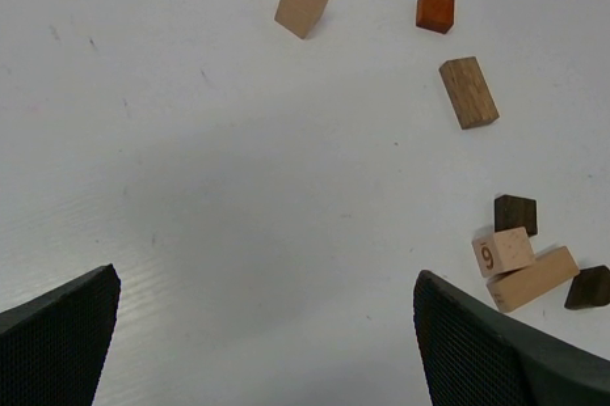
Is the red-brown cube at (434, 12) over to the right of my hand?
(a) No
(b) Yes
(b)
Relative to the tan cube at (302, 4), is the gripper positioned on the left or the right in this image?
(a) left
(b) right
(a)
Toward which side of the image, left or right, must the long tan block at (533, 278) move to be horizontally centred?
(a) left
(b) right
(a)
In comparison with the dark brown block at (516, 214), is the tan cube at (302, 4) positioned left or right in the photo?
(a) right
(b) left
(b)
